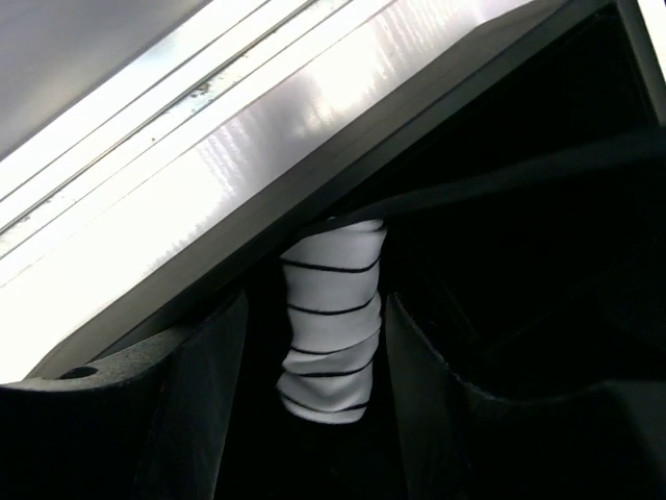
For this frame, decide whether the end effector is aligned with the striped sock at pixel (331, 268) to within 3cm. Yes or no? yes
